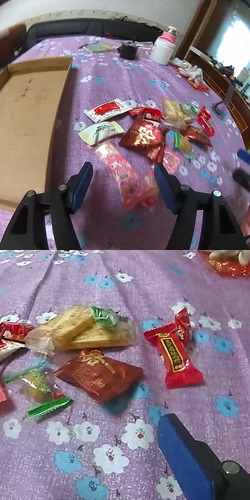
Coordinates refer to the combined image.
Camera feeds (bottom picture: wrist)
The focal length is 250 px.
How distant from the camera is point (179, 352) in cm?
22.3

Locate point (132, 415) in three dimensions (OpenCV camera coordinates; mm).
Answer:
(7, 32, 195)

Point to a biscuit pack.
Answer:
(81,325)

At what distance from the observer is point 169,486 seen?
6.36 inches

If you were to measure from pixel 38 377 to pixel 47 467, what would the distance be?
0.08 meters

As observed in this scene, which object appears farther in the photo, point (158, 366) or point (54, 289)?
point (54, 289)

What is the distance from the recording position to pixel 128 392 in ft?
0.69

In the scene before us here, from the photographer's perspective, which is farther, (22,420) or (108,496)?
(22,420)

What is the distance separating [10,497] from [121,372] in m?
0.13

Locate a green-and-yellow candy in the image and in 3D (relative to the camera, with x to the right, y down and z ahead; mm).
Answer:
[39, 387], at (-70, 12, 195)

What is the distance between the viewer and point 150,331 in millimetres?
244

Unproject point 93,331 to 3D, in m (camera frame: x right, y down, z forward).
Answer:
(-0.032, -0.045, 0.246)

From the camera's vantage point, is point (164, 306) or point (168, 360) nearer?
point (168, 360)

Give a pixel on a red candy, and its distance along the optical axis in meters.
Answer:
(174, 353), 0.222 meters

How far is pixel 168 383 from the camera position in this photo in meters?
0.22

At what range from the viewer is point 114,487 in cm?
16.2

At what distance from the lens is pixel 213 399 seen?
0.689 feet

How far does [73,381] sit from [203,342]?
0.14m

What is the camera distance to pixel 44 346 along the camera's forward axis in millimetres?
218
